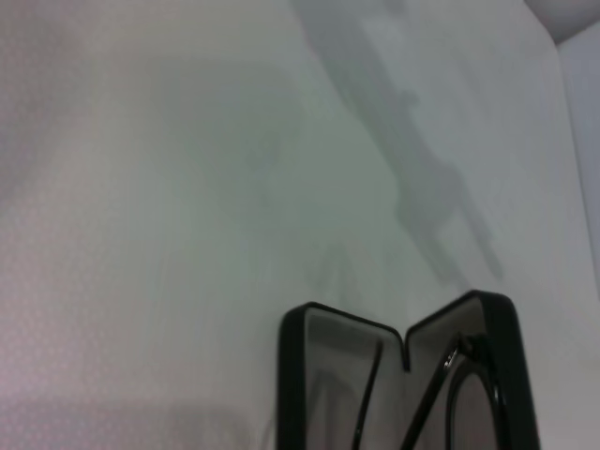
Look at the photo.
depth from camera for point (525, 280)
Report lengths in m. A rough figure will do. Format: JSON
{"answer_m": 0.41}
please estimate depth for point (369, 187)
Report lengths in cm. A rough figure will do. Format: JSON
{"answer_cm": 30}
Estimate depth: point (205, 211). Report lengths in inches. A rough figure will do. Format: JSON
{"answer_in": 9}
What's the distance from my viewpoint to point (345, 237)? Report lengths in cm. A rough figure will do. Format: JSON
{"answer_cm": 28}
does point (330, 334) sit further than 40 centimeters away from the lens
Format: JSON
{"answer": false}
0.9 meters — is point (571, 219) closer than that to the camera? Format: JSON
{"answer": true}
